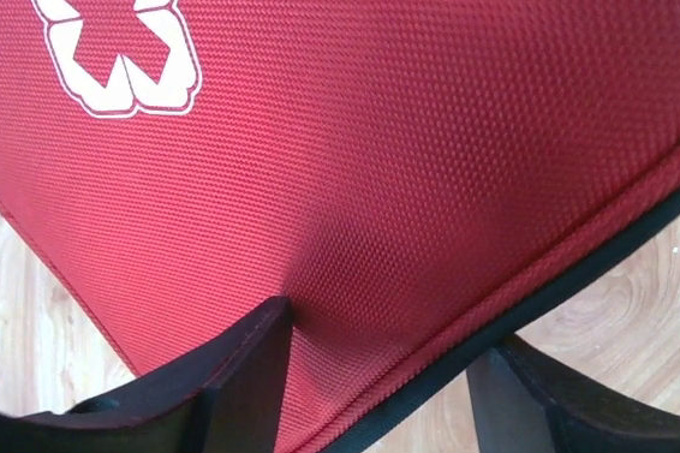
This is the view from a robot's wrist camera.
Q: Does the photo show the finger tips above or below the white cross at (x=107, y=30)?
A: below
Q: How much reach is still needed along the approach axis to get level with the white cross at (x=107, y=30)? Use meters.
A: 0.046
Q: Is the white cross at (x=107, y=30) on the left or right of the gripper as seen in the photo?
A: left
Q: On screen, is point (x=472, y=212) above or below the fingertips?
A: above
